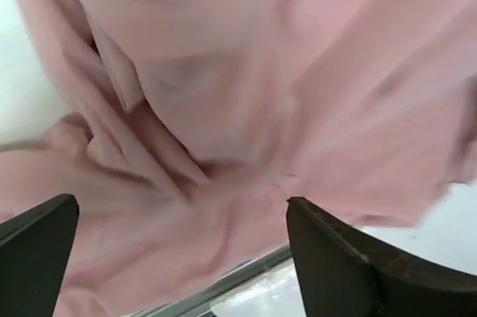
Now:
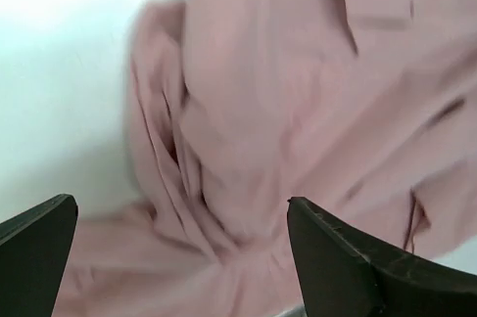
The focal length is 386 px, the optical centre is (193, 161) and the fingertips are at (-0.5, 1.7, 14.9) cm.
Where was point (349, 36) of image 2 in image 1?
out of view
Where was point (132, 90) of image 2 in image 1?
out of view
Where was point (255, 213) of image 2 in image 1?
[237, 128]
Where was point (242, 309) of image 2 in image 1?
[234, 245]
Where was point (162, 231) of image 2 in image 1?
[97, 158]
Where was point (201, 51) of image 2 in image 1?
out of view
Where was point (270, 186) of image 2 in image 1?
[259, 85]
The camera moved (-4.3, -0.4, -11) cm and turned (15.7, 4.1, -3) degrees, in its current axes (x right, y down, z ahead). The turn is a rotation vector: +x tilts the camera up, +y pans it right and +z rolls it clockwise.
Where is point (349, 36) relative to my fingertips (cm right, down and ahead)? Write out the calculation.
Match in image 1: out of view, so can't triangulate
Depth ≈ 29.6 cm
Right of the camera ≈ 12.1 cm
Down from the camera ≈ -9.7 cm
From the fingertips = (right, down, depth) − fingertips = (12.1, -9.7, 29.6) − (-0.5, 1.7, 14.9) = (12.6, -11.4, 14.7) cm
If I closed now, would that point be between the fingertips? no
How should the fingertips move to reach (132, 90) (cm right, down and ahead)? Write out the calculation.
Match in image 1: out of view, so can't triangulate
Depth ≈ 29.6 cm
Right of the camera = (x − centre x) × depth ÷ focal length = (132 − 193) × 29.6 ÷ 386 = -4.7 cm
Down from the camera = (y − centre y) × depth ÷ focal length = (90 − 161) × 29.6 ÷ 386 = -5.4 cm
From the fingertips = (right, down, depth) − fingertips = (-4.7, -5.4, 29.6) − (-0.5, 1.7, 14.9) = (-4.2, -7.1, 14.7) cm
If I closed now, would that point be between the fingertips? no
